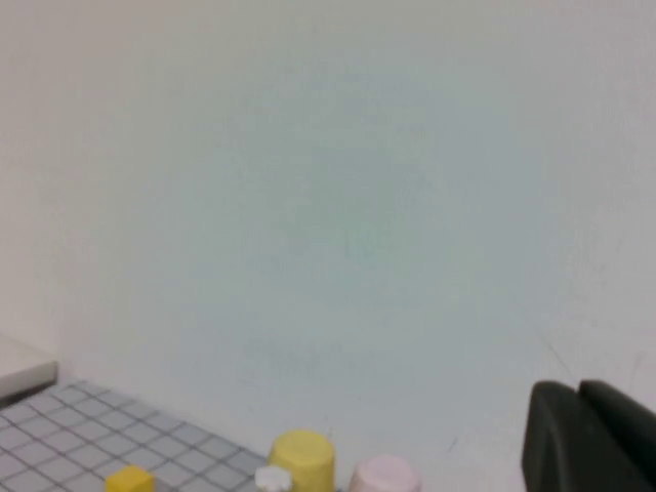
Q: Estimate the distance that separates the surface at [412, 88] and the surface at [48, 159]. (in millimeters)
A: 498 mm.
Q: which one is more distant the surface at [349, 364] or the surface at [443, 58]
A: The surface at [349, 364].
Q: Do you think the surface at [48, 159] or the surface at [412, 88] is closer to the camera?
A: The surface at [412, 88].
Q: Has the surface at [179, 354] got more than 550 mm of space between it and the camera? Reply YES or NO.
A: YES.
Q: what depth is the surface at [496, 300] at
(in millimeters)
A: 546 mm.
